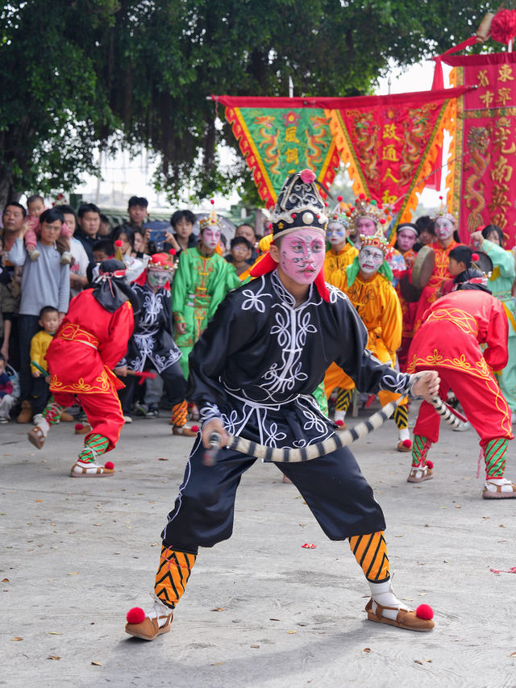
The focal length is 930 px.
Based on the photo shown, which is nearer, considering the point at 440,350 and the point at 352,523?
the point at 352,523

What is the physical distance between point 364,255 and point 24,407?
3391 mm

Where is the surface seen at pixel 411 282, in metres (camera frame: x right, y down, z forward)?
(1.50, -0.60, 9.08)

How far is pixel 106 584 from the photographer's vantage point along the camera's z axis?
3977 mm

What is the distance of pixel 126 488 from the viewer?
586 cm

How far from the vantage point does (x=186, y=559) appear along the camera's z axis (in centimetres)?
343

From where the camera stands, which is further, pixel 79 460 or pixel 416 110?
pixel 416 110

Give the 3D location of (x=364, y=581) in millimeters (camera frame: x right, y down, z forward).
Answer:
(463, 1030, 4016)

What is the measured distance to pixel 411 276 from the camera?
8.93 meters

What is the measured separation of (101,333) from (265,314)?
3.11 m

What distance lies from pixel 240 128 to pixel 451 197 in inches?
93.4

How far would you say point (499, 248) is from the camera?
7.50 m

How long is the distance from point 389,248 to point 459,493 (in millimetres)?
2284

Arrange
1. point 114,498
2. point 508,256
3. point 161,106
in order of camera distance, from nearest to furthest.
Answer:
point 114,498 → point 508,256 → point 161,106

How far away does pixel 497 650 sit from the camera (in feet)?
10.6

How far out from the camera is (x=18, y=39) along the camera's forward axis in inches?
380

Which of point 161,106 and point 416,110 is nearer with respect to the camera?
point 416,110

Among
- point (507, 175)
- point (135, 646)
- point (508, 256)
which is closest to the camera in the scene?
point (135, 646)

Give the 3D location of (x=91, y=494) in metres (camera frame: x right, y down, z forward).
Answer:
(-1.02, 0.92, 5.68)

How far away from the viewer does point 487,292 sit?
6.02 m

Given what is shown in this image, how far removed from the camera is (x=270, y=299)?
348cm

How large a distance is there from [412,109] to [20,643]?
759cm

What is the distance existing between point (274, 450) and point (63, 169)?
30.0ft
